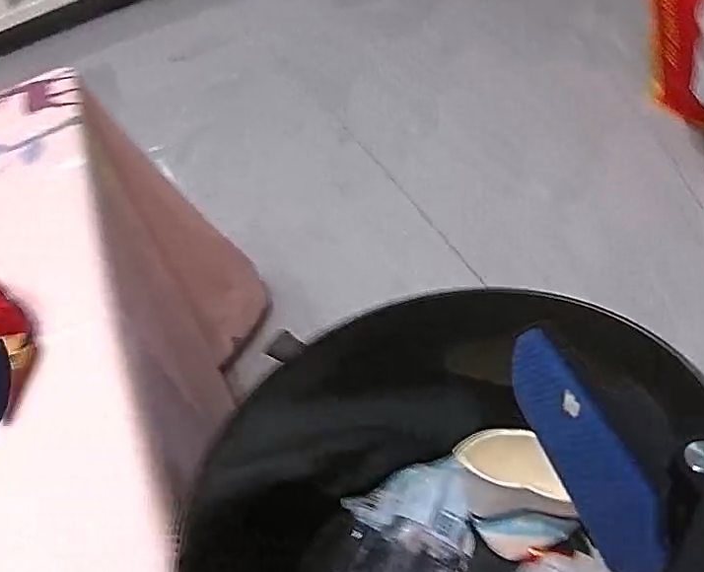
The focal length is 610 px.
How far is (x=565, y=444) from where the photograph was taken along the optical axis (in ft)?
0.302

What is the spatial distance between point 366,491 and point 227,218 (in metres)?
0.684

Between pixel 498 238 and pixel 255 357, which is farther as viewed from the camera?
pixel 498 238

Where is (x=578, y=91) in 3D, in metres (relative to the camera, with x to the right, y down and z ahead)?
(0.441, -0.348, 1.060)

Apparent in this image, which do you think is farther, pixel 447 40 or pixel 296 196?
pixel 447 40

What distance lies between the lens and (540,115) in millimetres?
1027

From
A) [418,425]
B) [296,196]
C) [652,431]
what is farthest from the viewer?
[296,196]

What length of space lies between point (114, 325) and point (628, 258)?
715 millimetres

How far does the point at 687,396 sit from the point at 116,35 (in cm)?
171.5

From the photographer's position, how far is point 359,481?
34.2 centimetres

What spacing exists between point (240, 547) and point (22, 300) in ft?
0.587

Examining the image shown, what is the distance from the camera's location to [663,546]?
0.064 metres

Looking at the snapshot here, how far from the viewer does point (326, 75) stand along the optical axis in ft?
3.987

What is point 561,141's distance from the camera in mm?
971

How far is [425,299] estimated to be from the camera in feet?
0.862

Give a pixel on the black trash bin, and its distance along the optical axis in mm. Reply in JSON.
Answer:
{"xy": [375, 338], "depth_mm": 269}

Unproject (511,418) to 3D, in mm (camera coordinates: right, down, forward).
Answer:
(81, 69, 298)

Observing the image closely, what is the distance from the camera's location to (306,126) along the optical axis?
3.611ft
